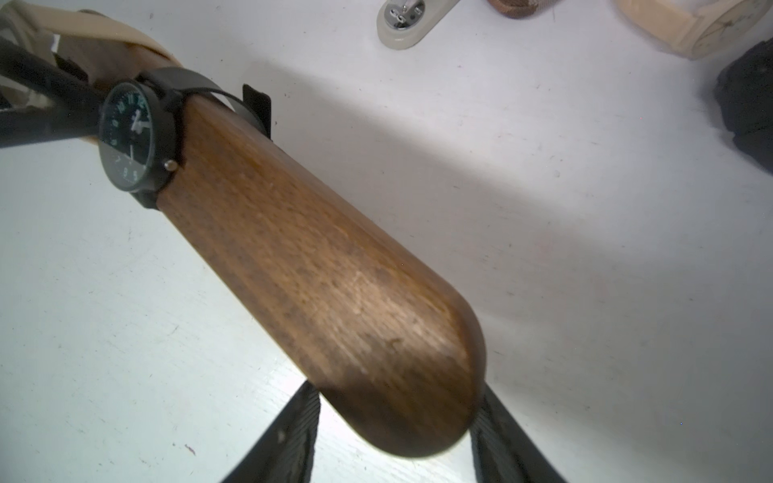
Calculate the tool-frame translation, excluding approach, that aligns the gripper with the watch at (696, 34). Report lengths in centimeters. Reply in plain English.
To center the watch at (696, 34) on the tool axis, the gripper moves 15.4 cm right and 11.4 cm up.
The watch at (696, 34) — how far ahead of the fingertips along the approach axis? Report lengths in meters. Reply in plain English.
In the pointing direction, the distance still to close between the jaws and the watch at (696, 34) is 0.104 m.
